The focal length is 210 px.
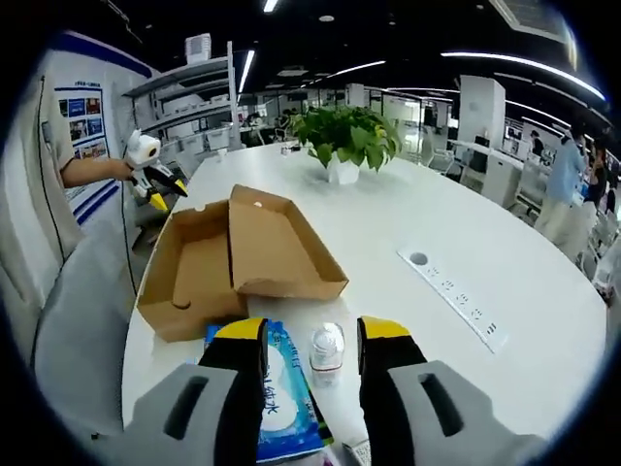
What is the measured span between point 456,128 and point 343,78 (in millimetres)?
3650

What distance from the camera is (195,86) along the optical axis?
2373mm

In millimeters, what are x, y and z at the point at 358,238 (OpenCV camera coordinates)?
(105, 20, 449)

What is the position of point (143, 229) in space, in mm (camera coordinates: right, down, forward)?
(-2150, 3, 1960)

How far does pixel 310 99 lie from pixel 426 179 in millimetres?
6253

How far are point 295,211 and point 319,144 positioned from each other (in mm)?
292

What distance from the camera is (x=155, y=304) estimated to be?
0.191 metres

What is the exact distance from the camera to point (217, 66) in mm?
1619

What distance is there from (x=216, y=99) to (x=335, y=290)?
3.635 m

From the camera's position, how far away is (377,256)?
394mm

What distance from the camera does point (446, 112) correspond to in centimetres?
405.7

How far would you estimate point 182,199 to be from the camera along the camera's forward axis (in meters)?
0.743

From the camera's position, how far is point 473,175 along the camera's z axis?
3056mm

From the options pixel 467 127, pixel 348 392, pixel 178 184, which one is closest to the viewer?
pixel 348 392

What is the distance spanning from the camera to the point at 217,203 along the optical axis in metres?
0.443

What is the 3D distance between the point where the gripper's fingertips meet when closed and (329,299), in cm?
19.6

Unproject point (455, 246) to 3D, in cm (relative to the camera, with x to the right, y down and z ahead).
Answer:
(33.9, 4.0, 39.5)

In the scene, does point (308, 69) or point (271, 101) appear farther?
point (271, 101)

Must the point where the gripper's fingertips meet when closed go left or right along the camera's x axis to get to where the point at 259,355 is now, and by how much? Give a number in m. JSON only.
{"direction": "left", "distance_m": 0.032}

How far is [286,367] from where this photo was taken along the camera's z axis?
19.1 centimetres

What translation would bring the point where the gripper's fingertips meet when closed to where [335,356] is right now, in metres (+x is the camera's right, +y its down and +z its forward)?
(0.008, 0.046, 0.012)

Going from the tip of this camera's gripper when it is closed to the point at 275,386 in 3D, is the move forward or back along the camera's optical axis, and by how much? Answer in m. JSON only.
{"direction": "forward", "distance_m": 0.041}

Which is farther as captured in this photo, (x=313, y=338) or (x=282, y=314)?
(x=282, y=314)

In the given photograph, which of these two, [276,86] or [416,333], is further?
[276,86]

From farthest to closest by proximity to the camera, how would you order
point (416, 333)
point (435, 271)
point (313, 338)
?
point (435, 271)
point (416, 333)
point (313, 338)

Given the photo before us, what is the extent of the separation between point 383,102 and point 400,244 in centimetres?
617.5

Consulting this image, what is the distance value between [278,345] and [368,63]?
241.42 inches
